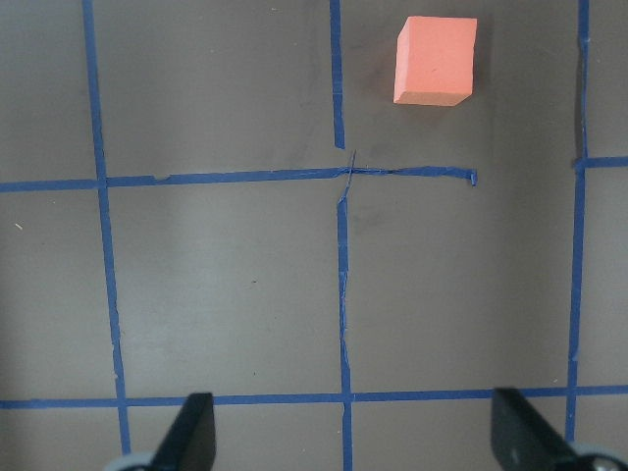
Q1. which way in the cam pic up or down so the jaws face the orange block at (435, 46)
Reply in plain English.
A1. Shift up, then it points at the orange block at (435, 46).

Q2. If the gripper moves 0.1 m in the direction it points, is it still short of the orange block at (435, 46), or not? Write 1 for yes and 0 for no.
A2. 1

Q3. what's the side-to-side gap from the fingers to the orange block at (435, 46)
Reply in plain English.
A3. Estimate: 0.087 m to the right.

